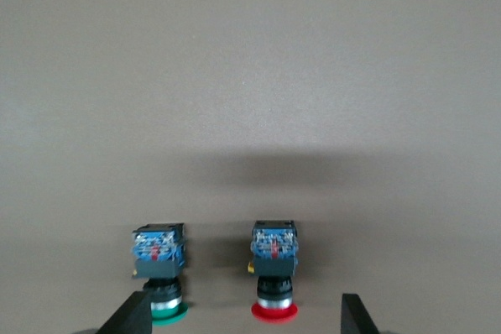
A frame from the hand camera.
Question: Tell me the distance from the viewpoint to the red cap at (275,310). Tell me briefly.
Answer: Roughly 262 mm.

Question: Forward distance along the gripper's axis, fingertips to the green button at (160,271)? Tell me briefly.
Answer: About 92 mm, forward only.

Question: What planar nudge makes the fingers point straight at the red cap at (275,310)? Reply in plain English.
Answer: Needs 16 mm to the right and 54 mm down to point at the red cap at (275,310).

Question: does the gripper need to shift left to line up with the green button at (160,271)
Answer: yes

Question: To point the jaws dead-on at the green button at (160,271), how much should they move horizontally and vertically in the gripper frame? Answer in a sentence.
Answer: Aligning the claw with the green button at (160,271) in the gripper's own frame takes 76 mm to the left and 21 mm down.

